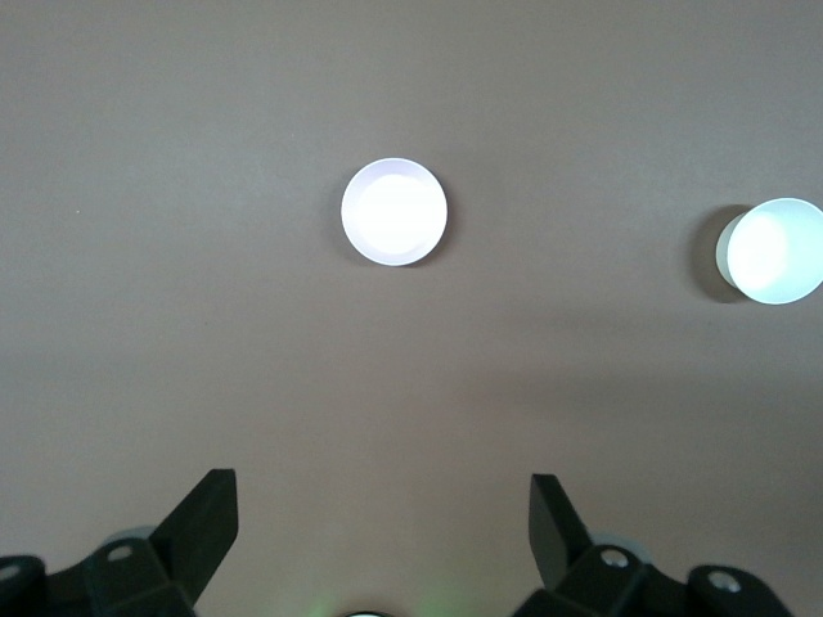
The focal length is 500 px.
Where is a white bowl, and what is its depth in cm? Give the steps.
Position in the image: (773, 251)
Opposite edges: (768, 201), (768, 304)
Size in the image = 304 − 201 = 103 px
Real size ≈ 11.7 cm
Depth = focal length × real size / size in the image = 500 × 11.7 / 103 = 56.8 cm
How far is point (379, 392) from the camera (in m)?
0.638
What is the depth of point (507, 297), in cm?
61.7
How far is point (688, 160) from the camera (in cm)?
58.9
